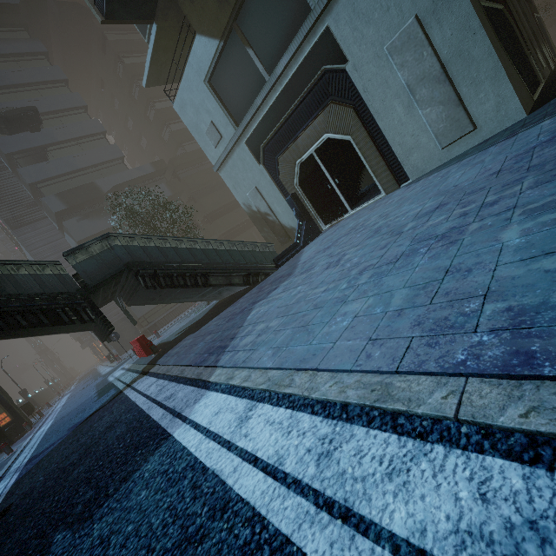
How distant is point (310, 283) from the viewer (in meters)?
5.62

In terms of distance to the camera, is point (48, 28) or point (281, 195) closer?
point (281, 195)

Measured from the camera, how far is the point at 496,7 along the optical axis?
9.23m

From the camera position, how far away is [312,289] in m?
5.12

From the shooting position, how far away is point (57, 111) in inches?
1075

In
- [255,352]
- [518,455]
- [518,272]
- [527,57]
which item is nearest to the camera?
[518,455]

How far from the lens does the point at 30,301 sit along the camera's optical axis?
7.04m

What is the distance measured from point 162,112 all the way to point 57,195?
54.9 ft

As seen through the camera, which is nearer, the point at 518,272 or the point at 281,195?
the point at 518,272

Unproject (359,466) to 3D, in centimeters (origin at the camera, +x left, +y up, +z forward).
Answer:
(-44, -102, 151)

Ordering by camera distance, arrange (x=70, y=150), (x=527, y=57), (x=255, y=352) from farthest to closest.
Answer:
(x=70, y=150)
(x=527, y=57)
(x=255, y=352)

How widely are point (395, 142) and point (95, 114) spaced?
5118 cm

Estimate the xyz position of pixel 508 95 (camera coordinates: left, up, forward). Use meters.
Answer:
(-5.97, 4.73, 7.20)

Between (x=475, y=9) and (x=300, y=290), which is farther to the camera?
(x=475, y=9)

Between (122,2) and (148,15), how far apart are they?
1.30 m

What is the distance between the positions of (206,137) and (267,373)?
49.9ft

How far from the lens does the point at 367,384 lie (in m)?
2.00

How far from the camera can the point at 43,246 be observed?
2630 centimetres

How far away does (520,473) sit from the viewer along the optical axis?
3.59 ft

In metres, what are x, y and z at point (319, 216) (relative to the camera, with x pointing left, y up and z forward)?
(-1.97, 2.92, 13.27)

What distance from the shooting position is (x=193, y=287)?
32.4 ft

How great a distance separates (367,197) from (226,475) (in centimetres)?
1103

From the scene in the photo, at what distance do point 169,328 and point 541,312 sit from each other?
68.0 ft
